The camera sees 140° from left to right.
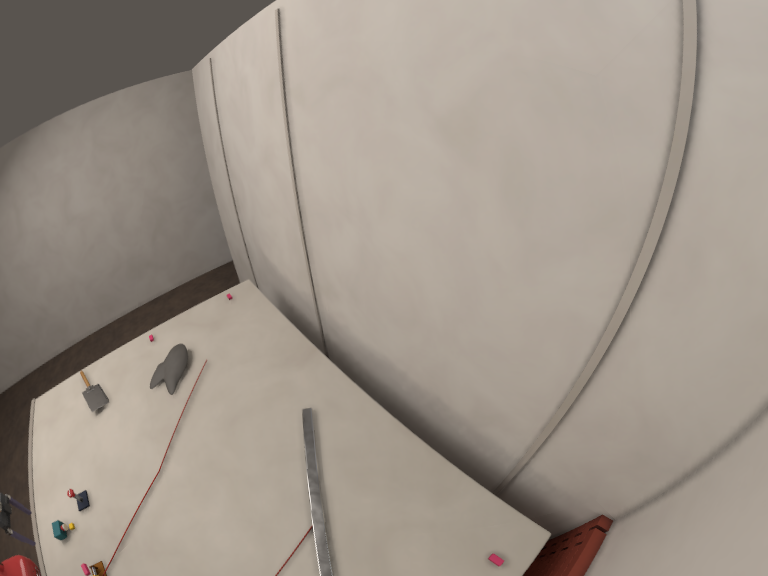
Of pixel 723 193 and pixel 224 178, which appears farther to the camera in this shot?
pixel 224 178

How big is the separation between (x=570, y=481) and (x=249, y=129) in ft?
7.142

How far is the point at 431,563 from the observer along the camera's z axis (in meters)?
0.728

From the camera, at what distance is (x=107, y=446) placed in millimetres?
960

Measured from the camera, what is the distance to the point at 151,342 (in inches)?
61.06

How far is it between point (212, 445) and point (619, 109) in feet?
5.410

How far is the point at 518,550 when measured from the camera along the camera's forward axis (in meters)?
0.723

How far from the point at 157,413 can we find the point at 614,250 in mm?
1824

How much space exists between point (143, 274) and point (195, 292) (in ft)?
2.360

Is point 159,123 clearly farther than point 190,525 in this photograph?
Yes

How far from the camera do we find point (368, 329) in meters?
1.397

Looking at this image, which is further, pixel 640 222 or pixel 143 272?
pixel 143 272

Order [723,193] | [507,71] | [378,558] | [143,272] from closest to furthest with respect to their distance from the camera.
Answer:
[723,193]
[507,71]
[378,558]
[143,272]

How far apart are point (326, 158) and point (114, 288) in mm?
3399

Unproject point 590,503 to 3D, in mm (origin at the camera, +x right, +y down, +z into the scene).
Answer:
(750, 782, 773)

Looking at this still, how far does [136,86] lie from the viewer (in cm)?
201.0

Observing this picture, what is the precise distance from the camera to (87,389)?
1.171 meters

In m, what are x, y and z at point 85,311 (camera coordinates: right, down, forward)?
(-3.500, 0.276, 2.491)

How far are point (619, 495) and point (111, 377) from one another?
246.6 centimetres

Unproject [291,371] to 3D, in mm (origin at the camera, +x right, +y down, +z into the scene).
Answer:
(-442, 399, 1420)

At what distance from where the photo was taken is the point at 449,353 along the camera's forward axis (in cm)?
103.7

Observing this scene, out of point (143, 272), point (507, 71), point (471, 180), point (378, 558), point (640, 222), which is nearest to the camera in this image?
point (640, 222)

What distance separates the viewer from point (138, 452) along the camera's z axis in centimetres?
97.8
